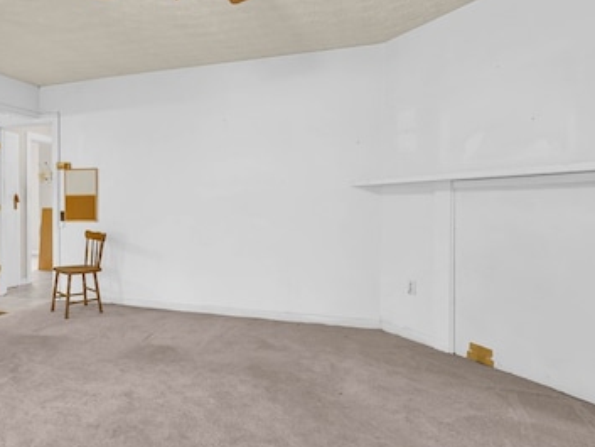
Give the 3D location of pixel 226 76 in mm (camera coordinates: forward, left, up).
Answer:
(4238, 736, 1467)

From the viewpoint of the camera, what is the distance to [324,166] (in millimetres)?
4129

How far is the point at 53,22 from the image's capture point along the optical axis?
2.93 metres

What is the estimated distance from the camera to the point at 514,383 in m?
3.03

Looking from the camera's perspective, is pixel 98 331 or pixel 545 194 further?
pixel 98 331

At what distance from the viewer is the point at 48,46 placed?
3364mm

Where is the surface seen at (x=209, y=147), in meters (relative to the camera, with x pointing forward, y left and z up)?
(4.31, 0.92, 0.78)

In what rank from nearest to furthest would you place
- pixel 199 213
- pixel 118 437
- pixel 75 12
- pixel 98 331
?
pixel 118 437, pixel 75 12, pixel 98 331, pixel 199 213

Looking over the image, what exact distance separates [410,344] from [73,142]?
400 centimetres

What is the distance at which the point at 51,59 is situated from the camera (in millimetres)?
3705

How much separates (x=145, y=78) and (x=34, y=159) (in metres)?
3.98

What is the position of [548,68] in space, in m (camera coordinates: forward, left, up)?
(2.95, -1.44, 0.94)

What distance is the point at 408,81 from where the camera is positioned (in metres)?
3.82

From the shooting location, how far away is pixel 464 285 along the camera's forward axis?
346 cm

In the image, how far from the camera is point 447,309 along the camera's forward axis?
356cm

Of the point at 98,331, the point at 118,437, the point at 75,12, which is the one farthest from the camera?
the point at 98,331

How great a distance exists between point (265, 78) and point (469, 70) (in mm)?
1729

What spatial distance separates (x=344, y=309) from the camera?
163 inches

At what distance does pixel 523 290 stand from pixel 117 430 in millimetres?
2585

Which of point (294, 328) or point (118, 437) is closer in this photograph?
point (118, 437)

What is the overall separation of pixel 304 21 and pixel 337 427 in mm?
2788

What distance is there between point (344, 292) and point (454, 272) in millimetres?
987

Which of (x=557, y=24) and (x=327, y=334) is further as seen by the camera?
(x=327, y=334)
